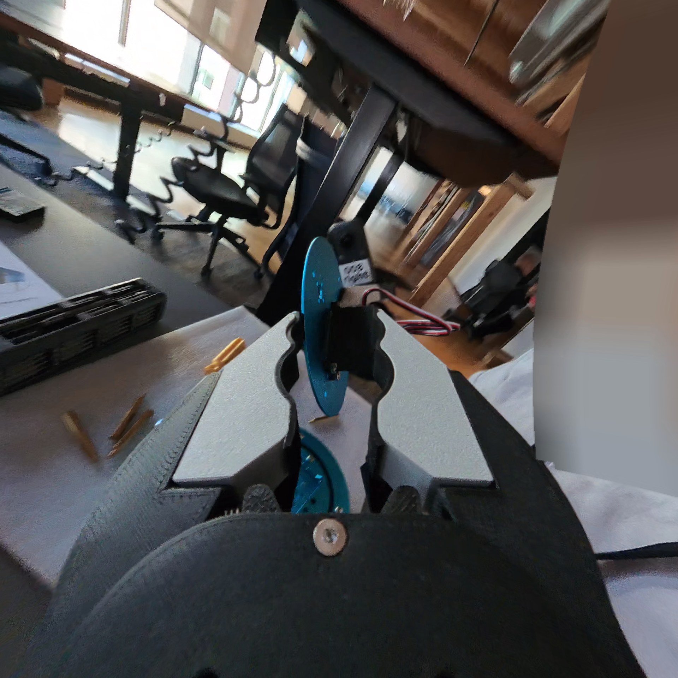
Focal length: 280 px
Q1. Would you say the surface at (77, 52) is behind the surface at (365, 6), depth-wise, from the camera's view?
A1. yes

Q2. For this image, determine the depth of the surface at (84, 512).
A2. Estimated at 18.1 cm.

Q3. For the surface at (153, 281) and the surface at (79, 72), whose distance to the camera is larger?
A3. The farther one is the surface at (79, 72).

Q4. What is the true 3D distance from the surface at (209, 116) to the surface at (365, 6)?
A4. roughly 541.2 cm

